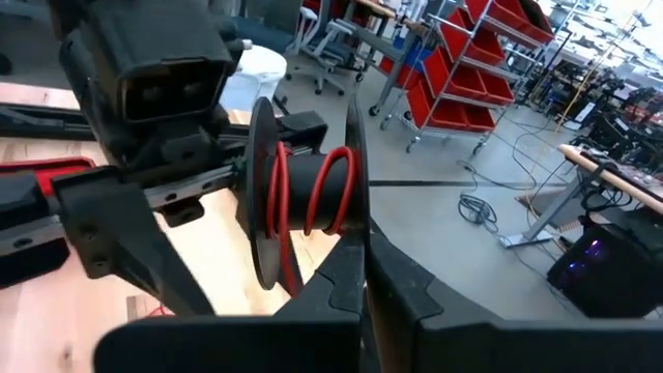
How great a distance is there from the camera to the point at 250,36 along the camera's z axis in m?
2.557

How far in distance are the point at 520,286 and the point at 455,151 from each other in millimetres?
1865

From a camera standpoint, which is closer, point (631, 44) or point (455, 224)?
point (455, 224)

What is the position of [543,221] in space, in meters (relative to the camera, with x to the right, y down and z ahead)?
(1.550, 0.243, 2.460)

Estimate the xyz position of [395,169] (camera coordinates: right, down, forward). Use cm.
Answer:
(50.3, -15.4, 273.4)

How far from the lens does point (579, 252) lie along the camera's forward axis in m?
2.059

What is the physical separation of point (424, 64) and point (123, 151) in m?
3.297

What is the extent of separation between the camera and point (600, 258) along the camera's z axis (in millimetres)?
1935

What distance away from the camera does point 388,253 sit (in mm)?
87

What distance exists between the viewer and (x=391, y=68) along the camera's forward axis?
353.7 centimetres

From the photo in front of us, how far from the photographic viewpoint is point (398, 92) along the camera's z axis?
3.646 meters

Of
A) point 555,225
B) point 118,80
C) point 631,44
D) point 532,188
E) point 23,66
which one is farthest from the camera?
point 631,44

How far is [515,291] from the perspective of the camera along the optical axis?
1959 millimetres

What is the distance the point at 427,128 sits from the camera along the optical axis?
10.417 feet

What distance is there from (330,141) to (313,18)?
100.6cm

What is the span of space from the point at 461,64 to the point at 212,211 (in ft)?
9.777

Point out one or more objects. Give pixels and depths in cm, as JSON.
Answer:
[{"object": "black spool", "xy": [306, 197], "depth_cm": 12.1}]

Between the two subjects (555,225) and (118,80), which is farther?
(555,225)
